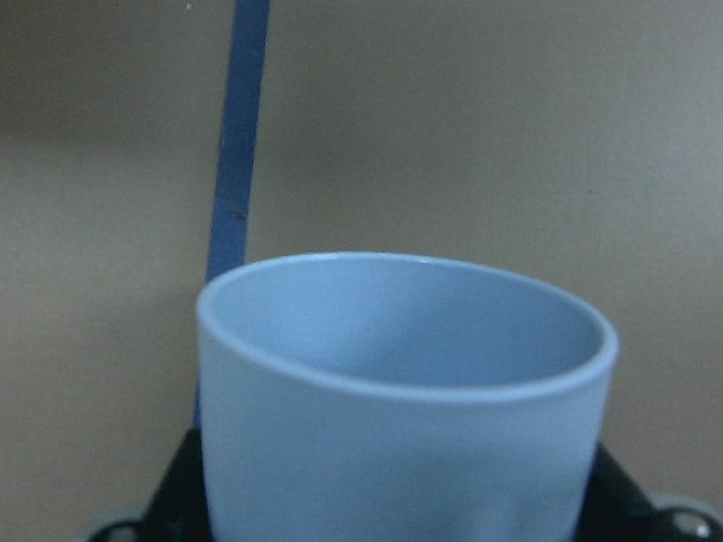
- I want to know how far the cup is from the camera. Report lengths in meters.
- 0.110 metres
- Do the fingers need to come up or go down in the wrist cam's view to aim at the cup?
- up
